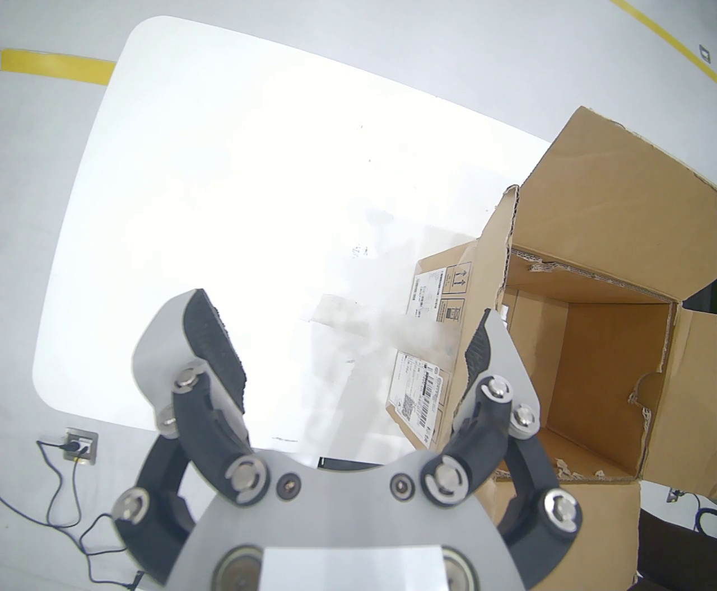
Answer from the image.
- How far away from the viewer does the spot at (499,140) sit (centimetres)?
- It's about 44 cm away.
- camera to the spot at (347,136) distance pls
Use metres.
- 0.40 m from the camera.
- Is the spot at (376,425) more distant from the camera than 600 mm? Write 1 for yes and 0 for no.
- 0
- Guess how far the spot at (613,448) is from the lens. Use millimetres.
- 334 mm or so.
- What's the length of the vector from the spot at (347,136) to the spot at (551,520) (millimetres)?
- I'd say 457 mm.
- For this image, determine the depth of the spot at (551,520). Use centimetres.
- 6 cm from the camera.
